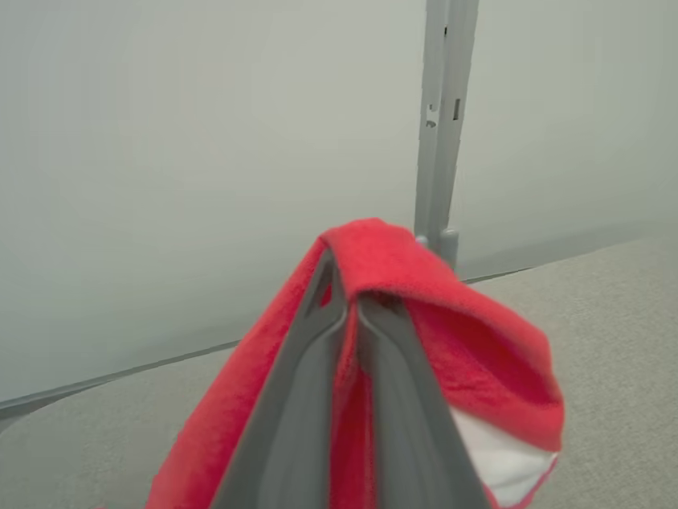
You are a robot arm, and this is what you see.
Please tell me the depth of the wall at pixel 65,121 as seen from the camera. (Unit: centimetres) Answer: 47.9 centimetres.
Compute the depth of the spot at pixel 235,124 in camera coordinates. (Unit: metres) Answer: 0.540 metres.
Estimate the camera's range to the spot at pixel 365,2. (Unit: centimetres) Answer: 48.9 centimetres.
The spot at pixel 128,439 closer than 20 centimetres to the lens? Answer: No.
